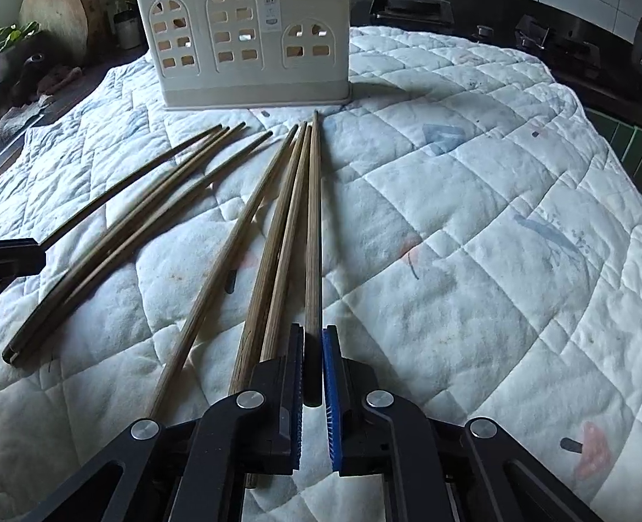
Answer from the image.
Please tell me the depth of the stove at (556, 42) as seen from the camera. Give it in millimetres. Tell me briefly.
Somewhere near 553 millimetres.
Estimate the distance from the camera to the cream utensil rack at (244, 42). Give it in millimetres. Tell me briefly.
Roughly 237 millimetres.
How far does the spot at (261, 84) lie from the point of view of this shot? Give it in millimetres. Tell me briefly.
268 millimetres from the camera.
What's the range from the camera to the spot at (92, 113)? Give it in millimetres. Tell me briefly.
Roughly 330 millimetres from the viewpoint.
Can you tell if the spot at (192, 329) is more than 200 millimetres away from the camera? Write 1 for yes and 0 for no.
0
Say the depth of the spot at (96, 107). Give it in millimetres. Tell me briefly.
Looks like 342 millimetres.
